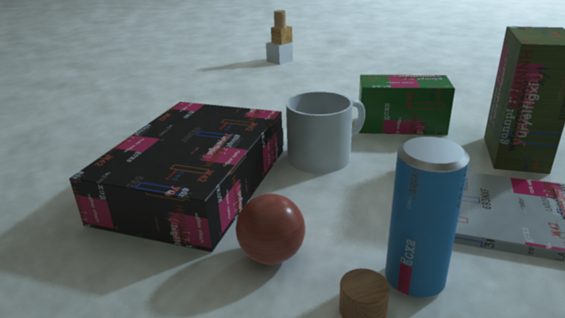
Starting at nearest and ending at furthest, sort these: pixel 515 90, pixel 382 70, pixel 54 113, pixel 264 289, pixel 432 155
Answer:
pixel 432 155
pixel 264 289
pixel 515 90
pixel 54 113
pixel 382 70

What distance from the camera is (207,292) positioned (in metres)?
0.40

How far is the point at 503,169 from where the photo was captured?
568mm

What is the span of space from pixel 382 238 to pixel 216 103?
45.7cm

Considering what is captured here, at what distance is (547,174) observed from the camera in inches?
21.82

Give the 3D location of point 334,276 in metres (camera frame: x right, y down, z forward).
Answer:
(0.048, 0.109, 0.409)

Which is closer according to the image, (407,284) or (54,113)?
(407,284)

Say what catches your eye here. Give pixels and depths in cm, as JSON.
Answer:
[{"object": "cylinder", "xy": [364, 297], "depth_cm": 34.7}, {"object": "cube", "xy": [279, 53], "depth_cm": 100.2}, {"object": "can", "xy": [425, 214], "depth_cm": 33.7}]

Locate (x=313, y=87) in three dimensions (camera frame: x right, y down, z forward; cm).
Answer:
(6.2, -14.0, 86.9)

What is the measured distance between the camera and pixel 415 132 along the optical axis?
0.67 meters

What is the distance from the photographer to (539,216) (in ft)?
1.51

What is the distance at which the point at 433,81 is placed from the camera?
0.65 metres

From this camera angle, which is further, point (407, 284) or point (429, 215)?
point (407, 284)

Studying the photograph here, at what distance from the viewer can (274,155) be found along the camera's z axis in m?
0.60

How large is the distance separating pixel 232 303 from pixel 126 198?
0.16 metres

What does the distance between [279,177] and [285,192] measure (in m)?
0.04

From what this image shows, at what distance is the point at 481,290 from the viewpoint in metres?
0.39

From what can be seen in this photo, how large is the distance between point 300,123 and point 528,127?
0.28 m
